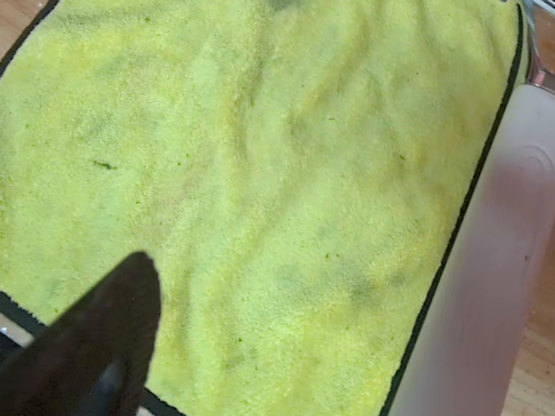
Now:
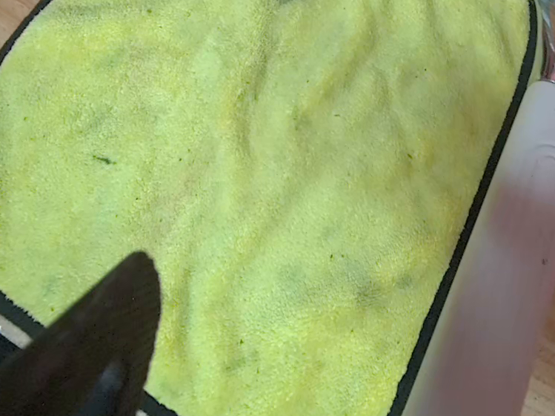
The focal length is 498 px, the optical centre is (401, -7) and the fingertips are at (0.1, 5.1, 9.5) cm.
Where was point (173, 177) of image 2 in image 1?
[172, 181]
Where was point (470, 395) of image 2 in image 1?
[454, 385]
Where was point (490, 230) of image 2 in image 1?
[475, 229]
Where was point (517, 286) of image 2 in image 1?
[500, 282]
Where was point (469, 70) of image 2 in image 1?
[460, 73]
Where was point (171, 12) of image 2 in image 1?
[169, 20]
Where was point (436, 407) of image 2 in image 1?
[420, 400]
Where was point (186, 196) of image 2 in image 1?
[185, 199]
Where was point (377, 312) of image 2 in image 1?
[371, 309]
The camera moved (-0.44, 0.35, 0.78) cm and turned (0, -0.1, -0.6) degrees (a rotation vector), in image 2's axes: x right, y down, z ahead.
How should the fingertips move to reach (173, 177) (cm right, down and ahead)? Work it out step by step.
In image 1: (172, 181)
Lens distortion: small
Corrected for the turn = (172, 181) rotated by (0, 0.1, 0.6) degrees = (171, 178)
Disparity in x = 171 − 173 = -2 px, too small to triangulate
Estimated depth ≈ 27.4 cm
Right of the camera ≈ -12.6 cm
Down from the camera ≈ 9.5 cm
From the fingertips = (right, down, depth) − fingertips = (-12.6, 9.5, 27.4) − (0.1, 5.1, 9.5) = (-12.7, 4.4, 17.9) cm
Between the fingers? no
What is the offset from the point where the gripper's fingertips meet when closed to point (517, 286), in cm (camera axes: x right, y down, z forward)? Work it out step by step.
In image 1: (500, 282)
Lens distortion: small
Corrected for the turn = (500, 282) rotated by (0, 0.1, 0.6) degrees = (498, 283)
Disparity in x = 498 − 517 = -19 px
Pixels from centre = 498 − 401 = 97 px
Depth = (focal length × move right − pixels from centre × move ahead) ÷ disparity = (498 × (-0.44) − 97 × 0.78) ÷ (-19) = (-219.12 − 75.66) ÷ (-19) = -294.78 ÷ (-19) = 15.5 cm
Right of the camera ≈ 3.6 cm
Down from the camera ≈ 8.5 cm
From the fingertips = (right, down, depth) − fingertips = (3.6, 8.5, 15.5) − (0.1, 5.1, 9.5) = (3.5, 3.4, 6.0) cm
Between the fingers? no
